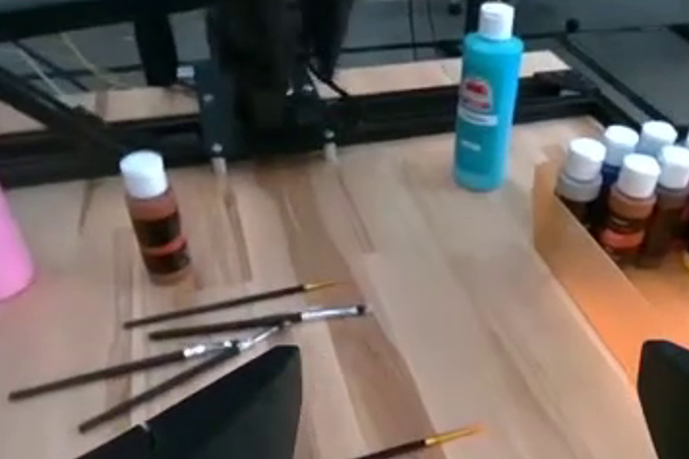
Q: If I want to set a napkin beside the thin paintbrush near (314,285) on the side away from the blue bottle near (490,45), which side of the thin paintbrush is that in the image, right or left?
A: Left
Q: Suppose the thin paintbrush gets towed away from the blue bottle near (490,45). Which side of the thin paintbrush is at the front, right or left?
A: Left
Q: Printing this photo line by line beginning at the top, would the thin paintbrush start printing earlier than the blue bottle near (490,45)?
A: No
